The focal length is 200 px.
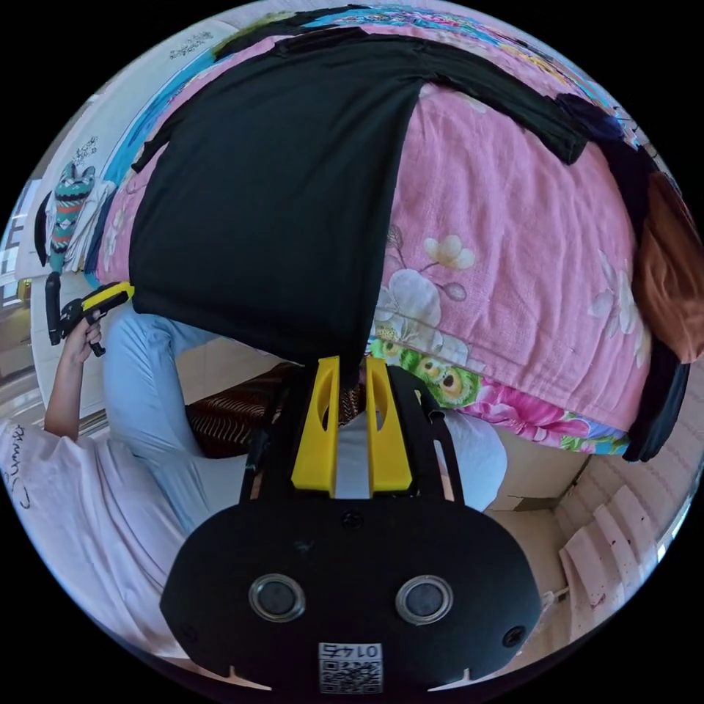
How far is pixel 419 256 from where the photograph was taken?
0.500 ft

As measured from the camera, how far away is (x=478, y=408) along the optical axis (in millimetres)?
191

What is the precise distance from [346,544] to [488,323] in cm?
18.7

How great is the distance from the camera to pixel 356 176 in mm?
146

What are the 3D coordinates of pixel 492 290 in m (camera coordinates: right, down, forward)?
(0.121, -0.060, 0.148)

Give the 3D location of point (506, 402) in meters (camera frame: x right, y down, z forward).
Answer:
(0.169, 0.048, 0.186)

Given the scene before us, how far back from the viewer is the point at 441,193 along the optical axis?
134mm

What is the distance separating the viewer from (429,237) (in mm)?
146

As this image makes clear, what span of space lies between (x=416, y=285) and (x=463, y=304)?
0.043 m

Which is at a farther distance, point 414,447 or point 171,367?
point 171,367

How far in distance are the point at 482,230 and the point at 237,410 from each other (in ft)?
1.454

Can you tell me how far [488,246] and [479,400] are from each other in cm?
14.8

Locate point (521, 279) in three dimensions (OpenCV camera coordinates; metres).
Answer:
(0.151, -0.071, 0.138)

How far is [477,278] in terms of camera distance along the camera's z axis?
0.147 m

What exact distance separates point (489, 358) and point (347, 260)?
0.525 ft

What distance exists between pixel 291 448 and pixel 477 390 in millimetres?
188

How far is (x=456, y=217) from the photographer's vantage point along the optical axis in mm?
137

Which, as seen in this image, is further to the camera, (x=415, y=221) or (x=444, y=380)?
(x=444, y=380)

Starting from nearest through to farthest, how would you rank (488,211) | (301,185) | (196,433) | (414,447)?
(414,447), (488,211), (301,185), (196,433)

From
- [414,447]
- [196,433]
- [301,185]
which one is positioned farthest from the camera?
[196,433]

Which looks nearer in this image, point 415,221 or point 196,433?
point 415,221

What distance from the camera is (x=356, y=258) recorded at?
169 mm

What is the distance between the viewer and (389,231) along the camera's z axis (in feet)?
0.502
